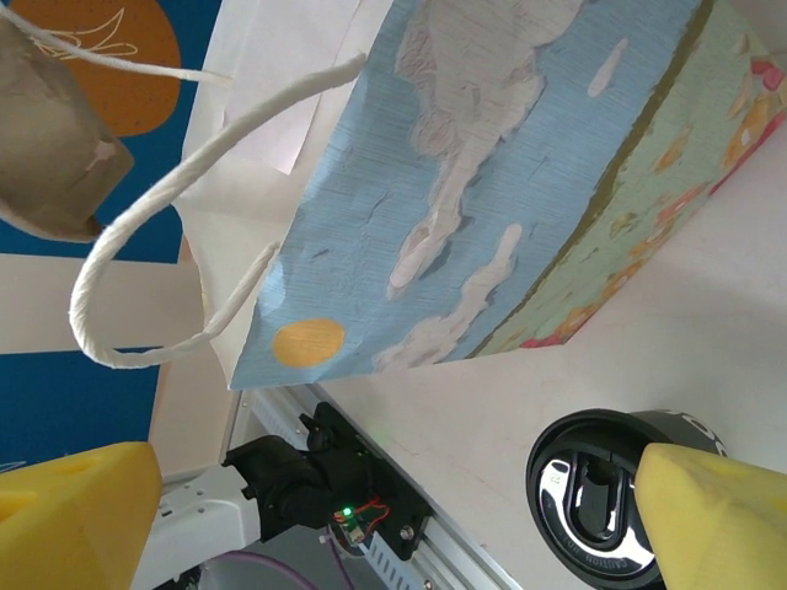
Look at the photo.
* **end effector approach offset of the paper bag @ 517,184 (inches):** 4.7
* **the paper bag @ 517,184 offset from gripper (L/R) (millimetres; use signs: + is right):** 46
